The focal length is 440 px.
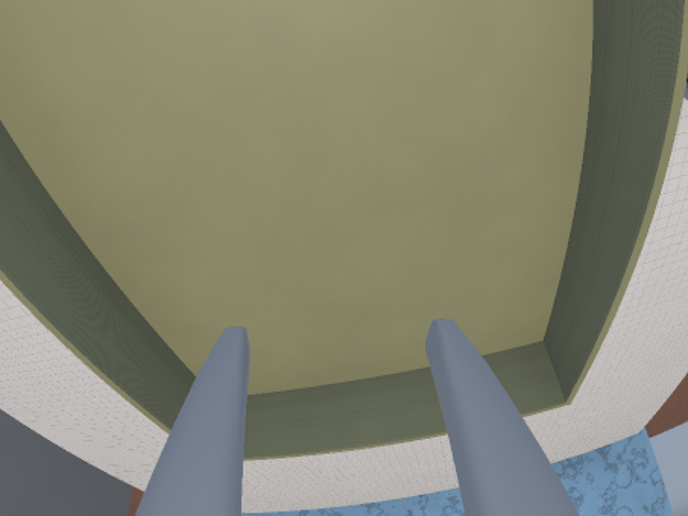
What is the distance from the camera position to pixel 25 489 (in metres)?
0.42

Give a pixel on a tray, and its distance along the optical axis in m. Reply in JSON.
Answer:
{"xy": [290, 173], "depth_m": 0.158}

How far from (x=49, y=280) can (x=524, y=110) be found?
193 millimetres

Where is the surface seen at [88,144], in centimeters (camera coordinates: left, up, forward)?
(9.4, 4.2, 13.8)

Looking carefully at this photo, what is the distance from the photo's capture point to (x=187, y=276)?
0.630 ft

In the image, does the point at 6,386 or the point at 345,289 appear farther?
the point at 6,386

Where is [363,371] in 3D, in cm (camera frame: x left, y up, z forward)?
(-1.3, -6.9, 26.1)

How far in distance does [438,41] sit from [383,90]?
25 mm

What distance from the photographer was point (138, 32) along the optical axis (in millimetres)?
113

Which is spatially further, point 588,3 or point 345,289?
point 345,289

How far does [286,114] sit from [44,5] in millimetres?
92

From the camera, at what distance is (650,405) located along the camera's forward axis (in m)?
0.41

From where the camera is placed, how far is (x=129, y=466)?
0.40m

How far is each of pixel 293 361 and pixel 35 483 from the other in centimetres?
50.3

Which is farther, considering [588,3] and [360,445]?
[360,445]

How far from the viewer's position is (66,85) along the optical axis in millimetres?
121

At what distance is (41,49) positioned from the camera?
10.9cm

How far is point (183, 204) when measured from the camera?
6.41 inches
